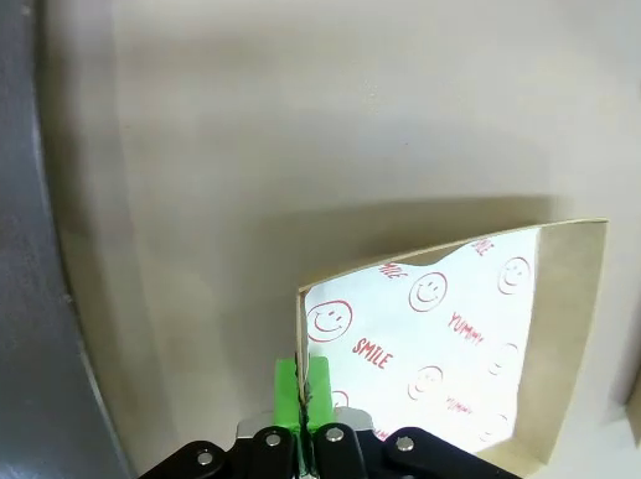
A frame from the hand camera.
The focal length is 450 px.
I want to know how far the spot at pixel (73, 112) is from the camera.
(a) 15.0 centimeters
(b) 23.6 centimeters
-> a
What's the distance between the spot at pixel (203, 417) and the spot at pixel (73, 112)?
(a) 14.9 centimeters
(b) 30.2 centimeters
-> a
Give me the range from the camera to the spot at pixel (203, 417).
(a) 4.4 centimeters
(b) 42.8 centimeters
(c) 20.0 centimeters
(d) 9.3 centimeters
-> c
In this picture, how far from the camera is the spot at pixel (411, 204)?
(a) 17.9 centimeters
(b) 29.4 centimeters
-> a
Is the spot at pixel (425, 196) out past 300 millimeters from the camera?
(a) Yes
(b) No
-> b
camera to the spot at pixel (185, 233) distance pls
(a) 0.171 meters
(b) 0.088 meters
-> a
